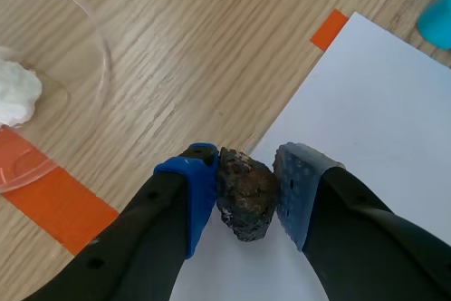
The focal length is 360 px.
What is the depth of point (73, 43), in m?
0.141
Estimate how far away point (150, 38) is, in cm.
14.1
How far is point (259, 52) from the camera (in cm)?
14.0
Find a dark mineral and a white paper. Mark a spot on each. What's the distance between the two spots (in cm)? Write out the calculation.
Dark mineral: at (249, 187), depth: about 11.9 cm
White paper: at (409, 126), depth: about 13.1 cm
Offset in the image plane: about 6.4 cm
Depth offset = 13.1 - 11.9 = 1.2 cm
Straight-line distance = sqrt(offset in the image plane^2 + depth offset^2) = sqrt(6.4^2 + 1.2^2) = 6.5 cm
